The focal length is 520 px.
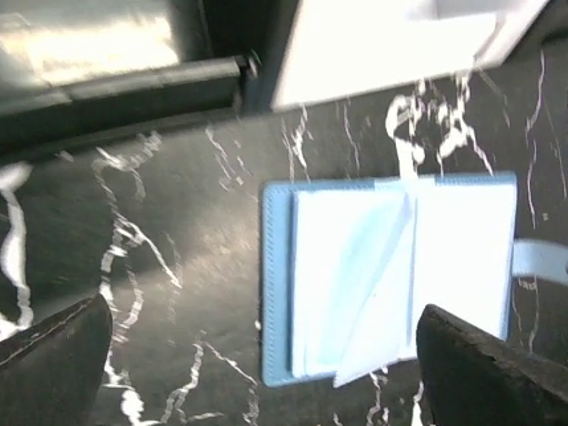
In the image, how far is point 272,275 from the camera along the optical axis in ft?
0.829

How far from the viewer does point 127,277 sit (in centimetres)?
22.7

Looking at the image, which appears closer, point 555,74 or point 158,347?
point 158,347

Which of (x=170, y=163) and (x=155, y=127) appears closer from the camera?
(x=155, y=127)

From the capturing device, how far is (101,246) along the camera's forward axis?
0.722ft

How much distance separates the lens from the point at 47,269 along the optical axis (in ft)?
0.697

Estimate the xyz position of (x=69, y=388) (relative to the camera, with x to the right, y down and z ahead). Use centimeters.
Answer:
(-5.0, 4.1, 11.7)

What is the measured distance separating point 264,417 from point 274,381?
2.1 cm

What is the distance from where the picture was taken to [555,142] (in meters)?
0.320

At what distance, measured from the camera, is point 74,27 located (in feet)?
0.667

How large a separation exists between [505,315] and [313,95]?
0.643ft

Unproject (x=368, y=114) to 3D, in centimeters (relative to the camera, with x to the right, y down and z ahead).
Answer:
(4.2, -4.9, 26.5)

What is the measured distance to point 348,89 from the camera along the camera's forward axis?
221 mm

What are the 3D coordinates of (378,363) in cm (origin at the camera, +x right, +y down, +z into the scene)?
(5.1, 8.2, 27.9)

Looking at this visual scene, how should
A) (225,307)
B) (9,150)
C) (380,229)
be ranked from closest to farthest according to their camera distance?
(9,150) < (225,307) < (380,229)

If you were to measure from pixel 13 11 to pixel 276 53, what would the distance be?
0.330ft

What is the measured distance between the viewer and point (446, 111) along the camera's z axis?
284mm

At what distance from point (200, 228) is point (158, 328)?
0.051 metres

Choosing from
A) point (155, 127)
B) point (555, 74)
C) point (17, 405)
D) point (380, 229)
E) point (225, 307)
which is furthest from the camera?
point (555, 74)

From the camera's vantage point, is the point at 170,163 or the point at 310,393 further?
the point at 310,393

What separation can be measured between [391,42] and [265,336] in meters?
0.146

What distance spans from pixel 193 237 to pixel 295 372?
0.089m

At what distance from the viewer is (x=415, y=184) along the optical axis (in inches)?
11.12
